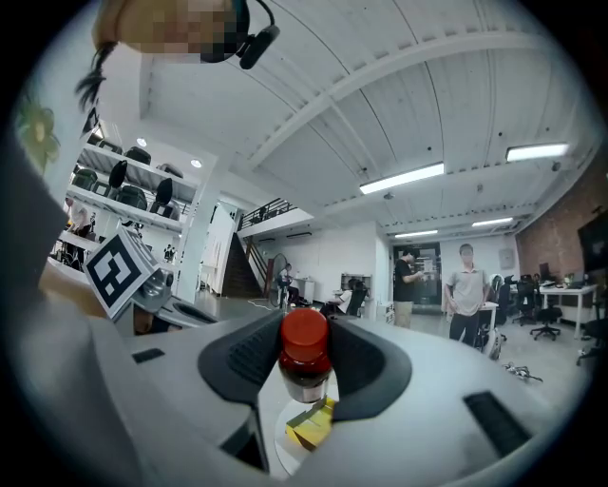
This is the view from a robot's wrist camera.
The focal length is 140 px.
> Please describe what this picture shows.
A fisheye view shows a gripper with dark jaws around a small red-capped bottle above a yellow object, with several people, desks and a staircase in the white-walled room behind.
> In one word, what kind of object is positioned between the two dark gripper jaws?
Bottle
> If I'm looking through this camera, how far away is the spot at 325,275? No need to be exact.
It's 451 centimeters away.
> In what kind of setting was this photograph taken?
An indoor open-plan workspace
